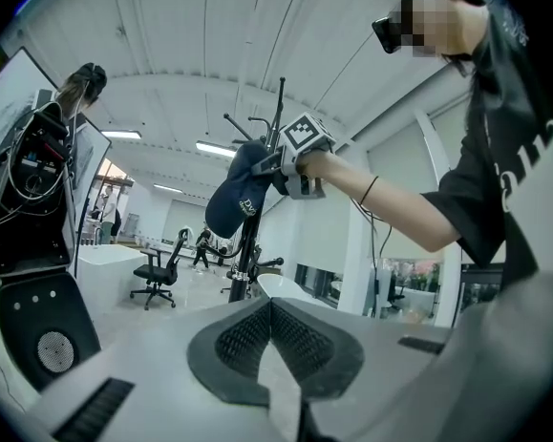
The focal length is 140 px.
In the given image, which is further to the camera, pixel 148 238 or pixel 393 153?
pixel 148 238

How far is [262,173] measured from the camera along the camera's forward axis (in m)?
0.318

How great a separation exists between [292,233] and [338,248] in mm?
1286

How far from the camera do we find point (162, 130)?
2.213m

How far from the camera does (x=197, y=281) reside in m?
3.135

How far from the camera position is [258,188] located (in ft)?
1.132

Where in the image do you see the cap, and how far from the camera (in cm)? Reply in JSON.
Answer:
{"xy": [236, 201], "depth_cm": 33.1}

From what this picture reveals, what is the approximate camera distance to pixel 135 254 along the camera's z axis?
1.571 m

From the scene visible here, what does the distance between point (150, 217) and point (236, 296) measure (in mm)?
5397

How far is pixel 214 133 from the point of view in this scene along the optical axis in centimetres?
233.8

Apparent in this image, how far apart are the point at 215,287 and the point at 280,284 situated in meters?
1.805

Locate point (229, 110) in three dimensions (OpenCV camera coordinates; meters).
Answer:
(-0.693, -1.702, 1.832)

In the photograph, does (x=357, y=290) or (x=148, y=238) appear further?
(x=148, y=238)

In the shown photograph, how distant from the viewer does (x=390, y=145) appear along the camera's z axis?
142.3cm

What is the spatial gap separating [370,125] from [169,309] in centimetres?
371.7

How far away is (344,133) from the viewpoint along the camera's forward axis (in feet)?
5.867

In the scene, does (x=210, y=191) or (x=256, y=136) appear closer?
(x=256, y=136)

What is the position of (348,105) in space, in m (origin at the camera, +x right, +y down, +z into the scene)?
(0.943, -1.501, 1.495)
